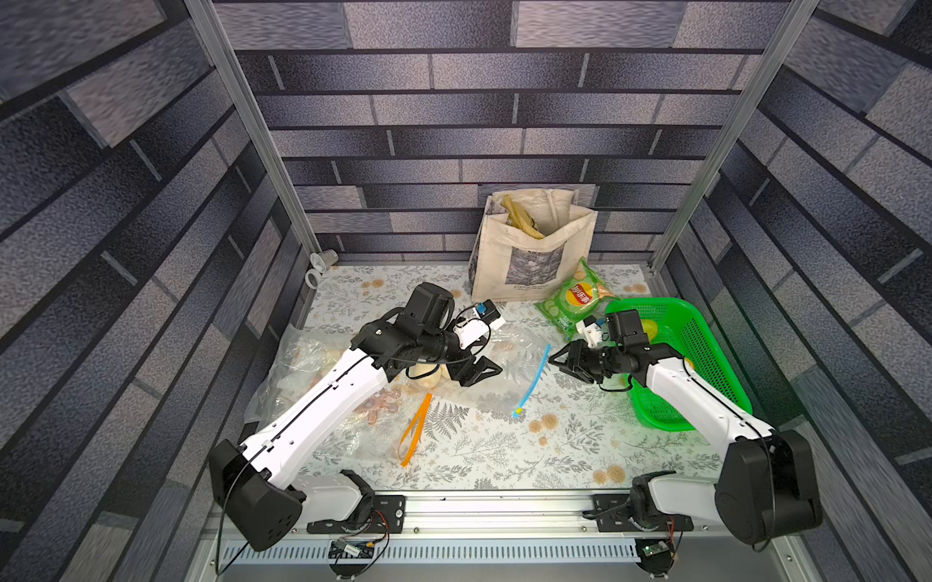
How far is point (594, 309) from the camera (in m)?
0.990
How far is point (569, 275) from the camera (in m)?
1.070
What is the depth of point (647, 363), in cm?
59.8
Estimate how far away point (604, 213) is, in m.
1.121
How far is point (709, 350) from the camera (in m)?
0.924
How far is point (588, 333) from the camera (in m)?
0.809
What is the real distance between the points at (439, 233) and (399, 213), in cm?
14.2
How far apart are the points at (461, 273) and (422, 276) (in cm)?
13.3
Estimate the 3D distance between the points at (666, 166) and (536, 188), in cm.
36.6
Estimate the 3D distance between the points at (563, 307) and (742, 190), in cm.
52.7
